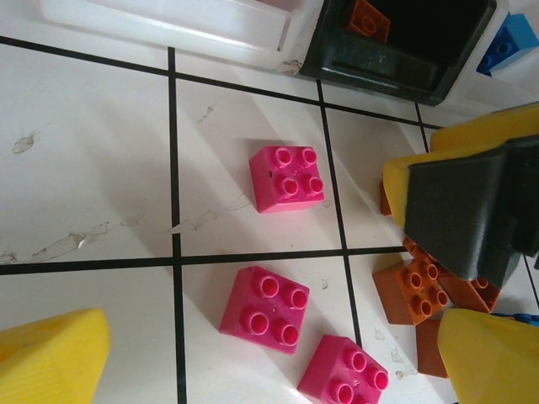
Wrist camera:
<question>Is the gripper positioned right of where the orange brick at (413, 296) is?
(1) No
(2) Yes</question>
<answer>(1) No</answer>
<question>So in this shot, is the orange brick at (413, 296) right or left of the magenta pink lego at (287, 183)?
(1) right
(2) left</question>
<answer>(1) right</answer>
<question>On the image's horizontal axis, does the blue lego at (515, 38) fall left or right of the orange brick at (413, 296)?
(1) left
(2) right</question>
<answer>(2) right</answer>
